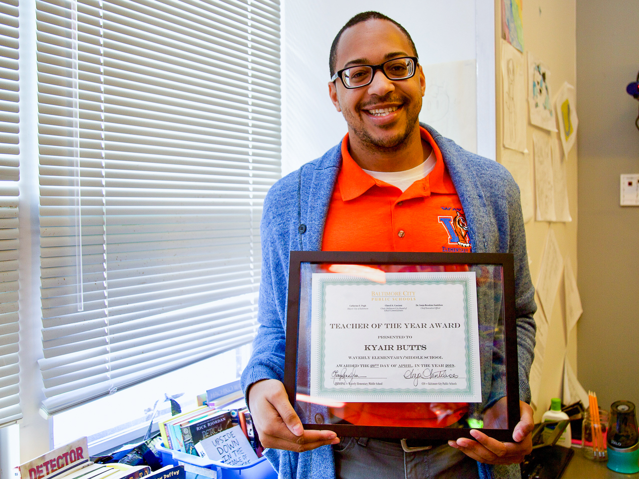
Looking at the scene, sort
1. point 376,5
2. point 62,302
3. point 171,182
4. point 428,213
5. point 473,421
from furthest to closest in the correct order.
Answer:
point 376,5, point 171,182, point 62,302, point 428,213, point 473,421

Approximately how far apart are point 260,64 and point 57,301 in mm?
1199

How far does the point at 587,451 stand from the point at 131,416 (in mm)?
1631

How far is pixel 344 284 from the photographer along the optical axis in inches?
34.6

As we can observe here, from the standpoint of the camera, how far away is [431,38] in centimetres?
171

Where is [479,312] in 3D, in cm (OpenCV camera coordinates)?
(29, 13, 85)

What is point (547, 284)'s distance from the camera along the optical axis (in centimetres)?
198

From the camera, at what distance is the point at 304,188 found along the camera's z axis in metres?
1.15

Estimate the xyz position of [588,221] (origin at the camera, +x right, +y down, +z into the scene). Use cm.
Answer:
(145, -10, 249)

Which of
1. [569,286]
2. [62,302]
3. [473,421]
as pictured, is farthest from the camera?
[569,286]

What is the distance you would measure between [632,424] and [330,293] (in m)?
1.39

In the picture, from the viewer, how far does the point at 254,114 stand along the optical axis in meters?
1.91

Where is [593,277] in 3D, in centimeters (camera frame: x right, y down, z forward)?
(147, 20, 248)

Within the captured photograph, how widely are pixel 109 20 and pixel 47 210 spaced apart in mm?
598

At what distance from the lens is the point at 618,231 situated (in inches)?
95.0

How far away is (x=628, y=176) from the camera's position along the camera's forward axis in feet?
7.76

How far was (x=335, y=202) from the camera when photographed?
1.12 metres

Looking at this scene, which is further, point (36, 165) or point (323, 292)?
point (36, 165)

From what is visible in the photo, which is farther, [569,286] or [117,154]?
[569,286]

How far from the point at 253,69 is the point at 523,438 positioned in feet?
5.31

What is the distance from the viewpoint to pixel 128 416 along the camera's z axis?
1515 millimetres

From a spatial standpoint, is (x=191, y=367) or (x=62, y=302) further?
(x=191, y=367)

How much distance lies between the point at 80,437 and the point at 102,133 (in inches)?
32.3
